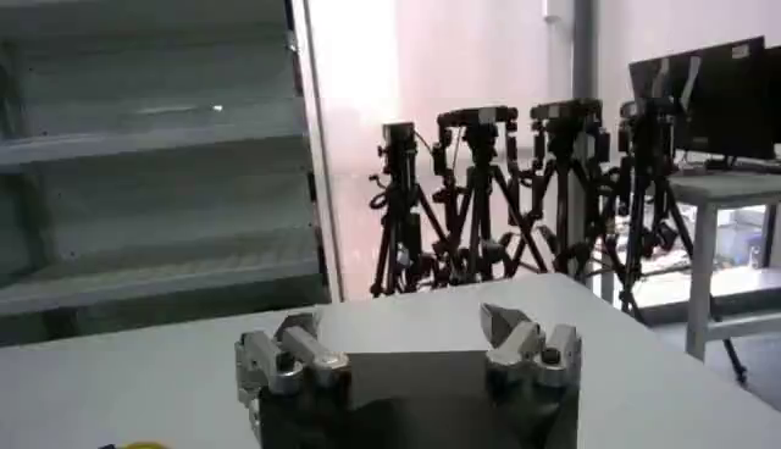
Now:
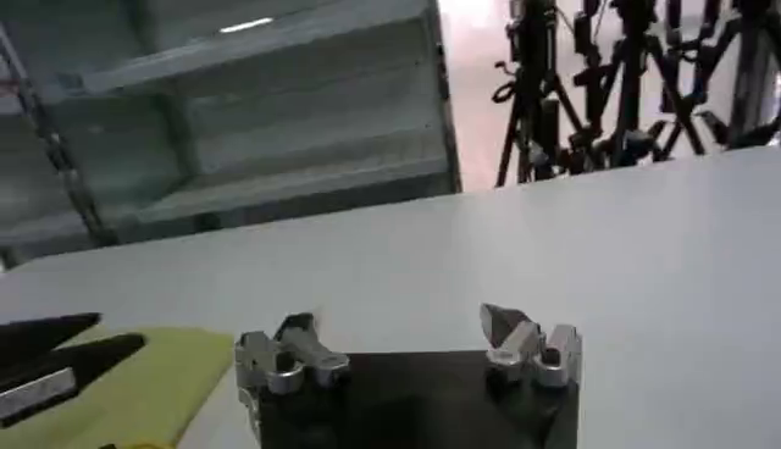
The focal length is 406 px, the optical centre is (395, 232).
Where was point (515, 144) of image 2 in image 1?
[388, 247]
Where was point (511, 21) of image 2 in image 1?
[384, 143]
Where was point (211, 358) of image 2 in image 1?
out of view
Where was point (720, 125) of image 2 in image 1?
[553, 238]
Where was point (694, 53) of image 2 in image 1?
[530, 180]
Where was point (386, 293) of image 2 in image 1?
[205, 420]
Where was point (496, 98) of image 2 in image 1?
[372, 205]
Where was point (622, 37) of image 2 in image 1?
[473, 165]
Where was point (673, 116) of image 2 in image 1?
[517, 229]
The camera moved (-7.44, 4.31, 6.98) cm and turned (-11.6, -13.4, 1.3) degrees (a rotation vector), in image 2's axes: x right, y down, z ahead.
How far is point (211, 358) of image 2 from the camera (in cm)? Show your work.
In image 1: out of view, so can't triangulate
Depth ≈ 34.3 cm
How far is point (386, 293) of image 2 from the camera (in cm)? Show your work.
In image 1: (205, 420)
Lens distortion: small
With the camera's turn undone = (205, 420) rotated by (11.6, 13.4, -1.3) degrees = (322, 320)
Disparity in x = 322 − 386 = -64 px
Pixels from centre = 322 − 395 = -73 px
Depth = (focal length × move right − pixels from centre × move ahead) ÷ disparity = (406 × (-7.44) − (-73) × 6.98) ÷ (-64) = (-3020.64 − (-509.54)) ÷ (-64) = -2511.1 ÷ (-64) = 39.2 cm
